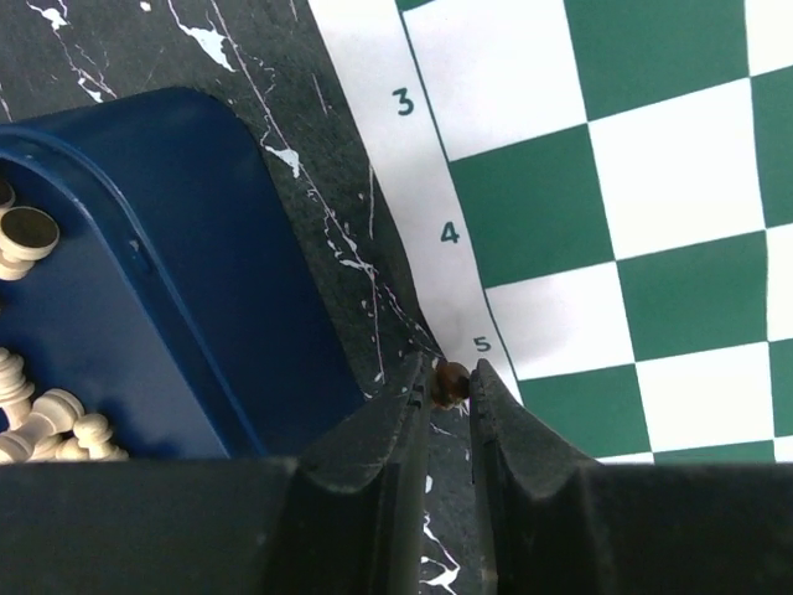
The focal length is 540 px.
The remaining forward travel before the fingers are even with the board @ x=684, y=176 is three centimetres.
Laterally, the board @ x=684, y=176 lies away from the gripper tips by six centimetres to the right.
